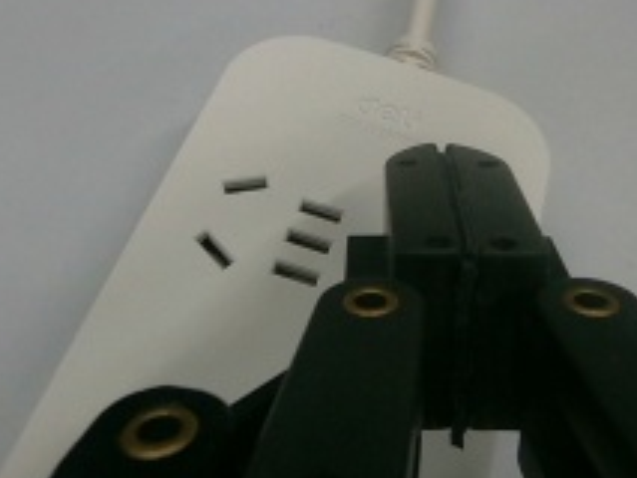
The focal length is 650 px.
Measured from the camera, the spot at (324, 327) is 2.9 in away.
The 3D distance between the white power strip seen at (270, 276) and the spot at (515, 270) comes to 1.7 in.
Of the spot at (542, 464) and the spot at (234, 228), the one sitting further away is the spot at (234, 228).
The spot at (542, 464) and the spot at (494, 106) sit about 3.1 in from each other.
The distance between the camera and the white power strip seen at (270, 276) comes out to 4.3 in.
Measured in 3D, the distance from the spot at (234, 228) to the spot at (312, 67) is 1.6 in.
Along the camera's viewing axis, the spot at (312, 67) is 5.2 in out.
